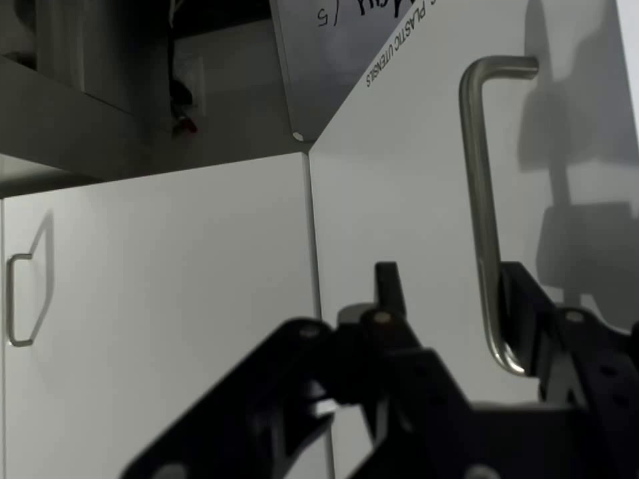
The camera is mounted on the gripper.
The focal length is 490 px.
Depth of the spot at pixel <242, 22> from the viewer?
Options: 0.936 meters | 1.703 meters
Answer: 0.936 meters
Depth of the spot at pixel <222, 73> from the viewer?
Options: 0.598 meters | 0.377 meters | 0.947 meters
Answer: 0.947 meters
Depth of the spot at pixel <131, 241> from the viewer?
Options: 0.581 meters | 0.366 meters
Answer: 0.581 meters
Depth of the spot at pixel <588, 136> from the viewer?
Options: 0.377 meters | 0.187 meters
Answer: 0.187 meters
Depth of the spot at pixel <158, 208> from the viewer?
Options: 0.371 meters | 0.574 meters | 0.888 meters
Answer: 0.574 meters
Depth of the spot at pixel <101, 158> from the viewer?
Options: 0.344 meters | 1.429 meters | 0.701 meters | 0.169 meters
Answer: 0.701 meters
